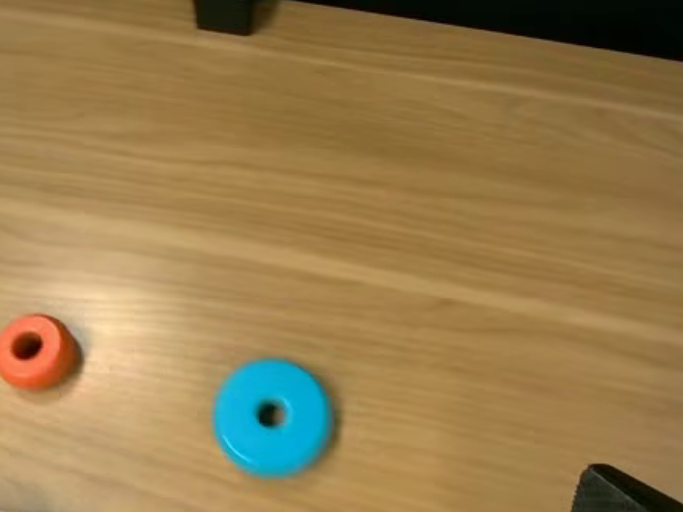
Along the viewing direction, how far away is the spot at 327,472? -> 0.320 meters
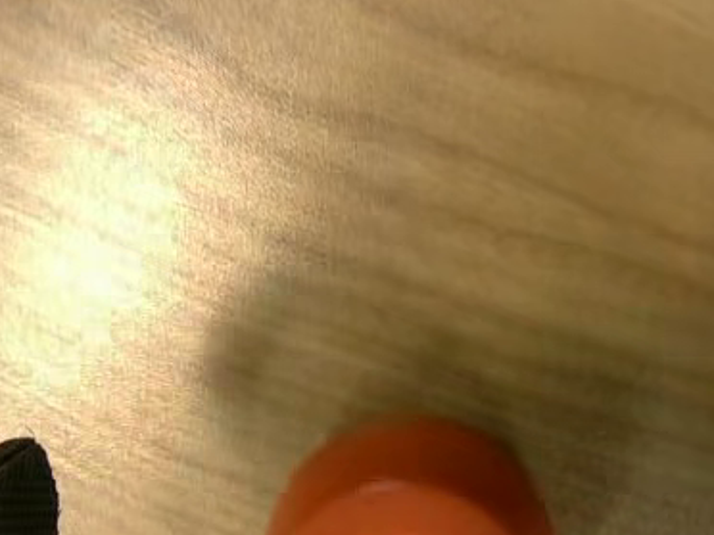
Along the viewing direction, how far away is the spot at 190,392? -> 0.126 meters
